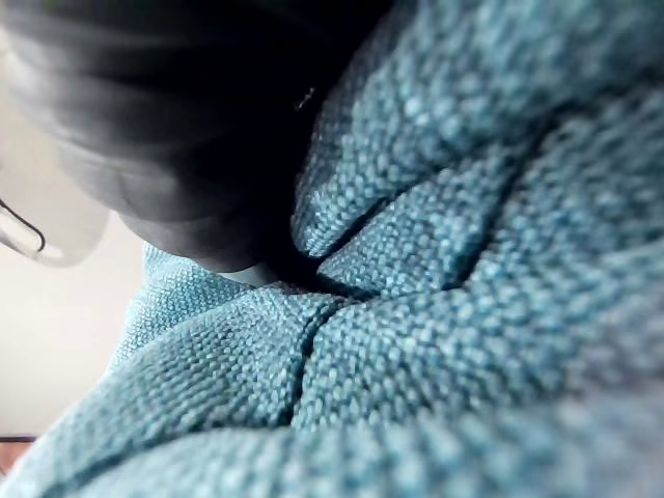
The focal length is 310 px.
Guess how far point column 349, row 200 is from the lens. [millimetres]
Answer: 58 mm
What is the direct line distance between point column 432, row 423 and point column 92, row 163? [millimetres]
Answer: 68 mm
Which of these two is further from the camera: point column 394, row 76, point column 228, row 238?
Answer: point column 228, row 238
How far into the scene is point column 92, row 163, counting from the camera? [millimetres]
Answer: 53 mm
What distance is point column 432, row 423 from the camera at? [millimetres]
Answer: 44 mm
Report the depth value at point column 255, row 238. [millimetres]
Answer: 67 mm
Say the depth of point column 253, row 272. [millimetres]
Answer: 77 mm
